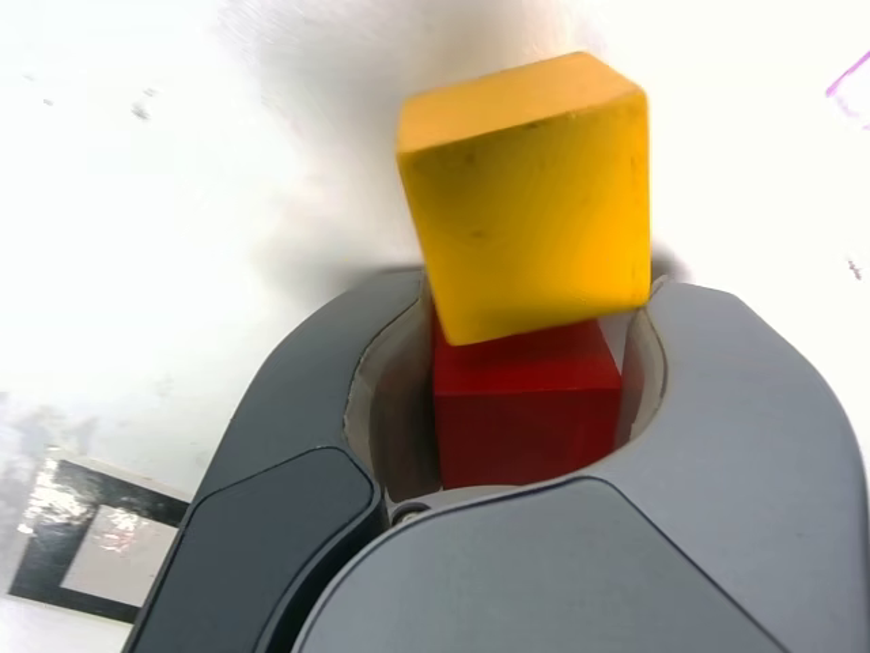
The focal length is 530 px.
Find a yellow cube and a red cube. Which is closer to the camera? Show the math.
Yellow cube: at (524, 166), depth ≈ 8.6 cm
Red cube: at (526, 404), depth ≈ 10.9 cm
Depths: 8.6 < 10.9
Closer: yellow cube
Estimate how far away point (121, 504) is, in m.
0.198
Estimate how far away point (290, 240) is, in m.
0.136
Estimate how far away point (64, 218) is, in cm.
13.2
